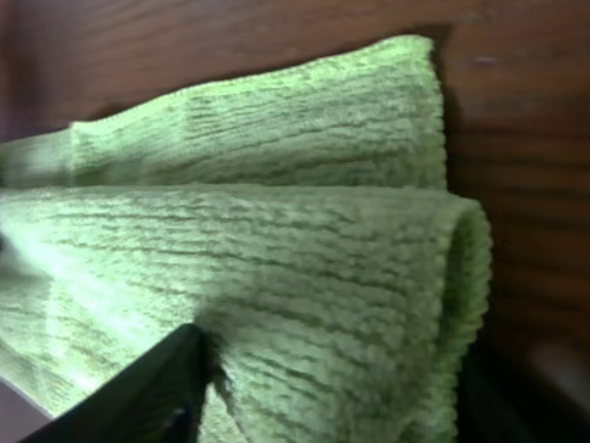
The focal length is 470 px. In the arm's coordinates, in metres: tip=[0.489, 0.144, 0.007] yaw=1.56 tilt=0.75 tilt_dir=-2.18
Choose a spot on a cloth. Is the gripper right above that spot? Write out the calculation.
Cloth: at (238, 210)
Where the gripper would land: (321, 360)
Gap right in the image ~ -0.017 m
Gap up in the image ~ 0.030 m
Image right, in the arm's axes = (cos(yaw), sin(yaw)) = (cos(1.56), sin(1.56)) = (0.011, 1.000)
Image up, in the arm's axes = (-sin(yaw), cos(yaw)) = (-1.000, 0.011)
Move = gap right * image right + gap up * image up = -0.017 * (0.011, 1.000) + 0.030 * (-1.000, 0.011) = (-0.030, -0.017) m
Target = tip + move = (0.489, 0.144) + (-0.030, -0.017) = (0.459, 0.127) m
Length of the move = sqrt((-0.030)**2 + (-0.017)**2) = 0.034 m
Lined up (within 0.02 m)? 0.034 >= 0.02, so no
